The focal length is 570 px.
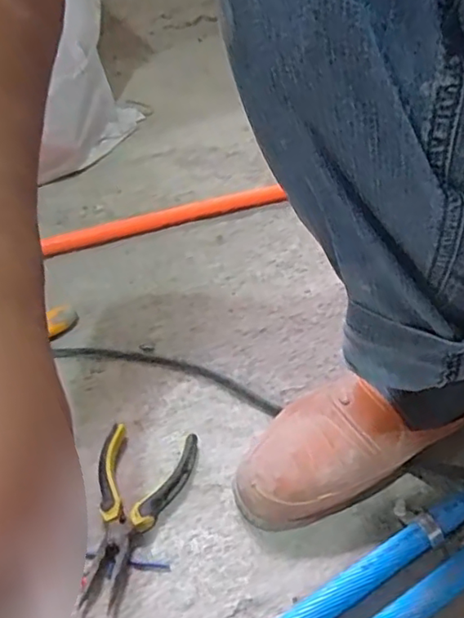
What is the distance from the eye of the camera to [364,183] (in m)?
0.264

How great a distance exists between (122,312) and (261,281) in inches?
6.53

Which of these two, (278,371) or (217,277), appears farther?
(217,277)

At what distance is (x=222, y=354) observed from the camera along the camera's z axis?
0.596 m

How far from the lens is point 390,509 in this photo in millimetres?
467

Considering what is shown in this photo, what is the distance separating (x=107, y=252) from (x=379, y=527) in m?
0.458

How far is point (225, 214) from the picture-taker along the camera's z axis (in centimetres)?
77.0

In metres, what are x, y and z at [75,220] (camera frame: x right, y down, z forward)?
(-0.213, -0.120, 0.776)

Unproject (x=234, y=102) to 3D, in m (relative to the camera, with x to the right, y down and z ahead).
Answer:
(0.005, -0.377, 1.034)

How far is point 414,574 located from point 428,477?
90 millimetres

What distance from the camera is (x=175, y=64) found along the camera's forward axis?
45.10 inches

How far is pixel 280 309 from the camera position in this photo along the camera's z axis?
2.102 ft

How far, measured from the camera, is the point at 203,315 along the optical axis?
25.09 inches

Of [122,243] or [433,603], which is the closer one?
[433,603]

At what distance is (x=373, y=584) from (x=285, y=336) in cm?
26.7

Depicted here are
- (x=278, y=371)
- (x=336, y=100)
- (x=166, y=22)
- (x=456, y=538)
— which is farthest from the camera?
(x=166, y=22)

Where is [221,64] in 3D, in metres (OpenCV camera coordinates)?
(-0.020, -0.492, 1.137)

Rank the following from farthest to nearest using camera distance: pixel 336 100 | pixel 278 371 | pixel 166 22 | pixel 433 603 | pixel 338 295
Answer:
pixel 166 22 → pixel 338 295 → pixel 278 371 → pixel 433 603 → pixel 336 100

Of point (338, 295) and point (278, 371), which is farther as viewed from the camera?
point (338, 295)

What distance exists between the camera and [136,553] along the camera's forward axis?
0.447 meters

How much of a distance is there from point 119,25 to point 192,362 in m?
0.973

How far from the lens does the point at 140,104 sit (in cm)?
102.2

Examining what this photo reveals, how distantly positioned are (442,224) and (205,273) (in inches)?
17.44
